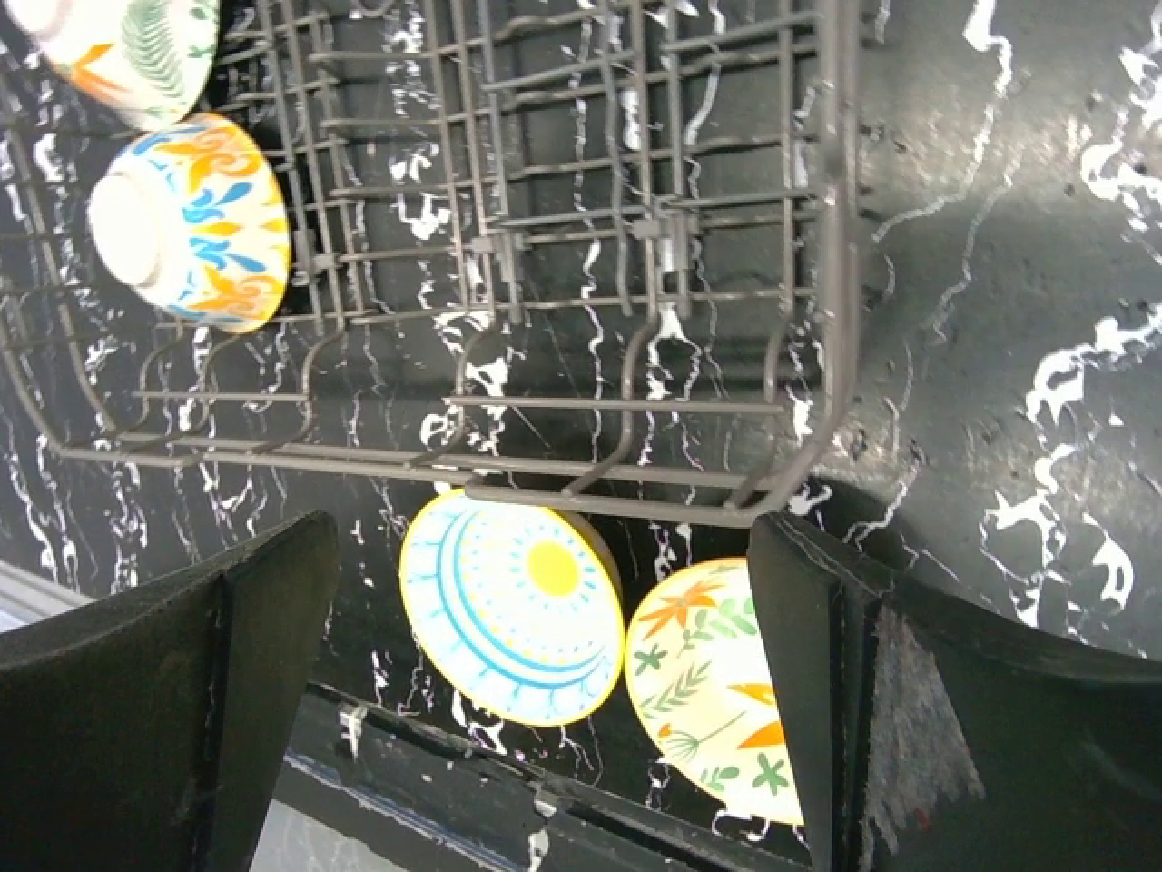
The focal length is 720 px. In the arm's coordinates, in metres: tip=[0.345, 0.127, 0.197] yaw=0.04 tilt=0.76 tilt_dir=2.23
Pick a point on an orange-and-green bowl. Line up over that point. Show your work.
Orange-and-green bowl: pixel (716, 683)
Going straight down, the gripper lands at: (761, 378)
Error right in the image ≈ -0.006 m
Error up in the image ≈ -0.144 m
Image right, in the arm's axes = (cos(yaw), sin(yaw)) = (cos(0.04), sin(0.04)) = (0.999, 0.040)
Image up, in the arm's axes = (-sin(yaw), cos(yaw)) = (-0.040, 0.999)
Move = error right · image right + error up · image up = -0.006 · (0.999, 0.040) + (-0.144) · (-0.040, 0.999) = (0.000, -0.144) m
Target = tip + move = (0.345, 0.127) + (0.000, -0.144) = (0.345, -0.017) m
Distance to move = √(0.000² + (-0.144)²) = 0.144 m
Lined up already (within 0.02 m)? 0.144 ≥ 0.02, so no
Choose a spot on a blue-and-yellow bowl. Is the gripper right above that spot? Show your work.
Blue-and-yellow bowl: pixel (516, 609)
Going straight down, the gripper lands at: (761, 378)
Error right in the image ≈ -0.117 m
Error up in the image ≈ -0.134 m
Image right, in the arm's axes = (cos(yaw), sin(yaw)) = (cos(0.04), sin(0.04)) = (0.999, 0.040)
Image up, in the arm's axes = (-sin(yaw), cos(yaw)) = (-0.040, 0.999)
Move = error right · image right + error up · image up = -0.117 · (0.999, 0.040) + (-0.134) · (-0.040, 0.999) = (-0.112, -0.139) m
Target = tip + move = (0.345, 0.127) + (-0.112, -0.139) = (0.233, -0.012) m
Distance to move = √((-0.112)² + (-0.139)²) = 0.179 m
Lined up (within 0.02 m)? 0.179 ≥ 0.02, so no
